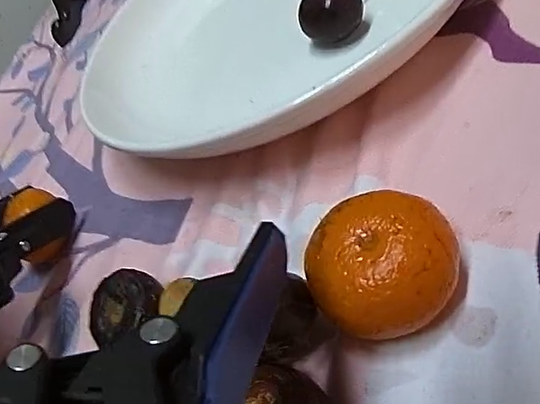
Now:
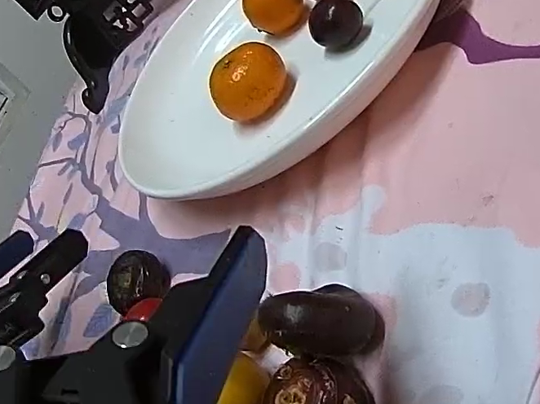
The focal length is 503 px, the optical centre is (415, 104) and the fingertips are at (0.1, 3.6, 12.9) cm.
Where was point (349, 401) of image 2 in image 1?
out of view
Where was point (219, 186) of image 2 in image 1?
[189, 148]
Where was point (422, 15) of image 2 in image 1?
out of view
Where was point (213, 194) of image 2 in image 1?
[180, 155]
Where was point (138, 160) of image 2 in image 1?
[101, 104]
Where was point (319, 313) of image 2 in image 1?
[286, 315]
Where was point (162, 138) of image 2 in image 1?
[132, 84]
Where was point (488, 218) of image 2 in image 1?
[502, 236]
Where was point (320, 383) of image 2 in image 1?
[285, 400]
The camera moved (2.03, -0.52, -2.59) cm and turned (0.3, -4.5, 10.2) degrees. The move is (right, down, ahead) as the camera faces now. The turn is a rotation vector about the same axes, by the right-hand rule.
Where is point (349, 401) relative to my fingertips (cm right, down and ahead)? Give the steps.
In image 1: out of view, so can't triangulate
Depth ≈ 14.2 cm
Right of the camera ≈ -2.1 cm
Down from the camera ≈ 9.7 cm
Offset = (right, down, depth) - fingertips = (-2.1, 9.7, 14.2) - (0.1, 3.6, 12.9) = (-2.2, 6.1, 1.3) cm
Between the fingers? no
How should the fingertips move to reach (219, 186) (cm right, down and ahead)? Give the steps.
In image 1: (189, 148)
Lens distortion: large, but it mostly cancels out here
Without the rotation = (189, 148) rotated by (-0.3, 4.5, -10.2) degrees = (246, 184)
Disparity in x = 246 - 219 = 27 px
Pixels from centre = 246 - 415 = -169 px
Depth = (focal length × move right - pixels from centre × move ahead) / disparity = (503 × 2.03 - (-169) × (-2.59)) / 27 = (1021.09 - 437.71) / 27 = 583.38 / 27 = 21.6 cm
Right of the camera ≈ -9.0 cm
Down from the camera ≈ 3.8 cm
Offset = (right, down, depth) - fingertips = (-9.0, 3.8, 21.6) - (0.1, 3.6, 12.9) = (-9.1, 0.2, 8.7) cm
Between the fingers? no
